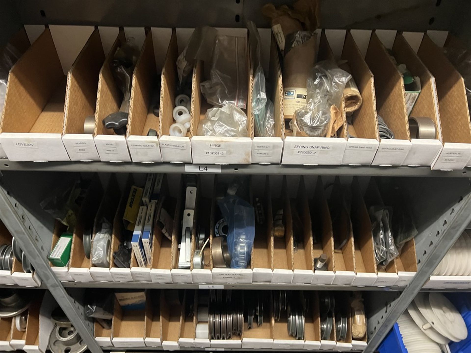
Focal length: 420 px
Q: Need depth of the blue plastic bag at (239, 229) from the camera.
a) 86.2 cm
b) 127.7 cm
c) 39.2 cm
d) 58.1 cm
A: a) 86.2 cm
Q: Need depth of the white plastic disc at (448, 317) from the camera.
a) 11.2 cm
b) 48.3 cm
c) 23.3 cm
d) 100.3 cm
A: d) 100.3 cm
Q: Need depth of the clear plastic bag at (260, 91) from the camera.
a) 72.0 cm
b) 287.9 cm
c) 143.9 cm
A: a) 72.0 cm
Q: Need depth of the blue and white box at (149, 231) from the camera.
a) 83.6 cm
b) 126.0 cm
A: a) 83.6 cm
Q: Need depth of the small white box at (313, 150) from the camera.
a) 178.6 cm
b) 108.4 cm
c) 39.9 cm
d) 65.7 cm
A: d) 65.7 cm
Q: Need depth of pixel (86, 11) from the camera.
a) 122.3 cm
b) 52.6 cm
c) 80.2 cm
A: c) 80.2 cm
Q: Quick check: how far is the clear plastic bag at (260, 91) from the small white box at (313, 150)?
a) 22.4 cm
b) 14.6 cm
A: b) 14.6 cm
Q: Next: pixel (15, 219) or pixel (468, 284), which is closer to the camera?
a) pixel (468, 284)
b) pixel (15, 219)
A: b) pixel (15, 219)
